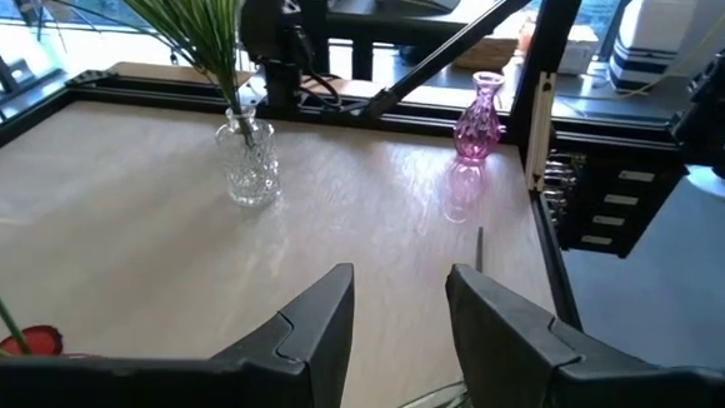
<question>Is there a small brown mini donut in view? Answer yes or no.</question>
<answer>no</answer>
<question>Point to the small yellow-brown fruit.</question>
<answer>small yellow-brown fruit not visible</answer>
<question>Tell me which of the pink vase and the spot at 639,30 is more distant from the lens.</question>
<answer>the spot at 639,30</answer>
